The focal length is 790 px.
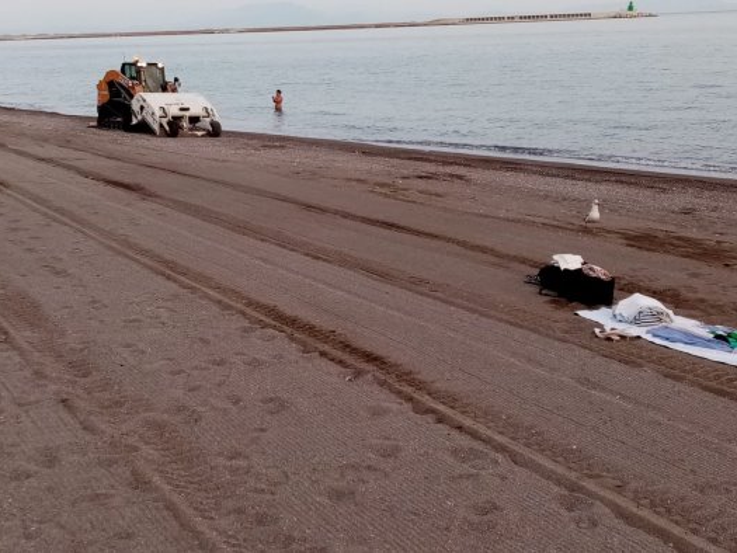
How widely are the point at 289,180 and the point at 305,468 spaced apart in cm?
1220

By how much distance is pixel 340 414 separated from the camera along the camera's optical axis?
5.36 m

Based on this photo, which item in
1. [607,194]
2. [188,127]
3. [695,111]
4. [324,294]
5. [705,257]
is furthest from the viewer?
[695,111]

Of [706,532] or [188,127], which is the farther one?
[188,127]

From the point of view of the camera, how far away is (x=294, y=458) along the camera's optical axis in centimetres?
475

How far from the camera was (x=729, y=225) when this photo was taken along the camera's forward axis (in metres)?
12.7

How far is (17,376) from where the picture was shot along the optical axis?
575cm

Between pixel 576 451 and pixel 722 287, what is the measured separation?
4.86 m

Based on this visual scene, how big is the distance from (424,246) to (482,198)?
14.7 ft

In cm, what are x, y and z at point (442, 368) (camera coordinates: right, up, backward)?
(59, -73, -624)

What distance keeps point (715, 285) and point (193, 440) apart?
21.2 ft

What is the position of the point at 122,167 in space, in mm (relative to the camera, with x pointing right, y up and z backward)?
(-5502, 2438, -17367)

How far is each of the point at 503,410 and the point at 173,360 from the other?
8.55ft

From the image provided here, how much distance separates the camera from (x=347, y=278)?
8.85m

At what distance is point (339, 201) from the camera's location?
549 inches

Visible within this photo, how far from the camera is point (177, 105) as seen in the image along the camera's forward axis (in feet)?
84.9

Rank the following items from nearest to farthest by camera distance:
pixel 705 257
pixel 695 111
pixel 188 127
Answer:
pixel 705 257, pixel 188 127, pixel 695 111

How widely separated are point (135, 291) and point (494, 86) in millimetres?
43982

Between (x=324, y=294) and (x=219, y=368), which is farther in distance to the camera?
(x=324, y=294)

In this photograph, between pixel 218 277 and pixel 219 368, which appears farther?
pixel 218 277

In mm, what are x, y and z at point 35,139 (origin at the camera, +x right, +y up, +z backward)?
(-9976, 4106, -23130)

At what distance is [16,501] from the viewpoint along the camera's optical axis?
4.11 metres

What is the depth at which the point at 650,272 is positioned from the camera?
9490 mm
